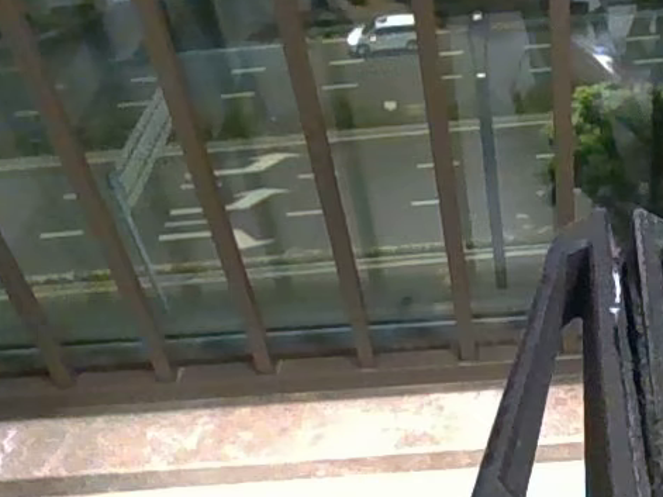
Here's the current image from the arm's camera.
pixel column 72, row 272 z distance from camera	1.20 m
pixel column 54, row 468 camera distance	1.25 m
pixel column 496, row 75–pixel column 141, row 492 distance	0.73 m
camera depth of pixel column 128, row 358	1.27 m
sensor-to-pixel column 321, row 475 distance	1.17 m
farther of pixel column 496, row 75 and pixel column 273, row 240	pixel column 273, row 240
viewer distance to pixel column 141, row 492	1.28 m
